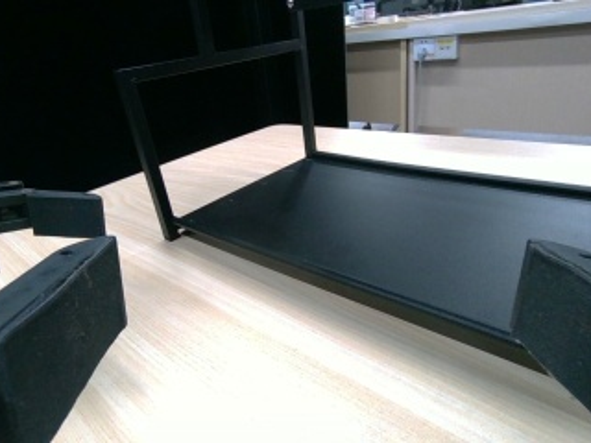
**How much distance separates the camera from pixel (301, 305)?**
The range from the camera to pixel (301, 305) is 24.2 cm.

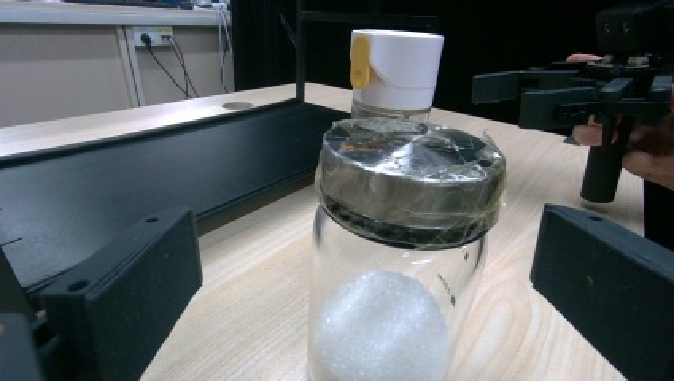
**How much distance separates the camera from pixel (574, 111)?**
The range from the camera to pixel (574, 111) is 22.9 cm.

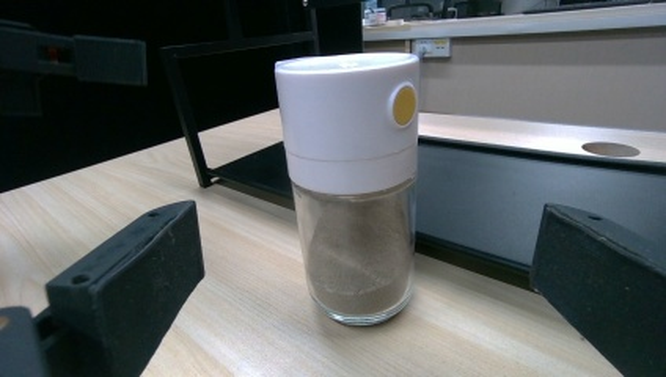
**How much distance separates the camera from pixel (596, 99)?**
The range from the camera to pixel (596, 99) is 130.8 cm.

